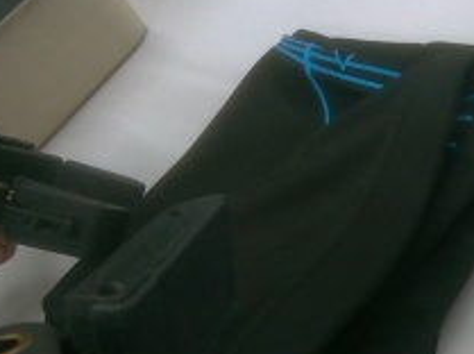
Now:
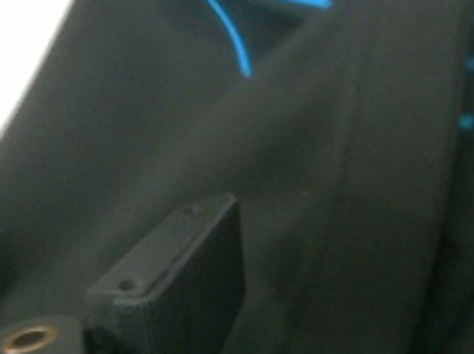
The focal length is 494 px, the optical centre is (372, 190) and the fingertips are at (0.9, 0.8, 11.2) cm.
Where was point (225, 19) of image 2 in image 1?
[321, 95]
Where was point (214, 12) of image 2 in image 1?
[315, 91]
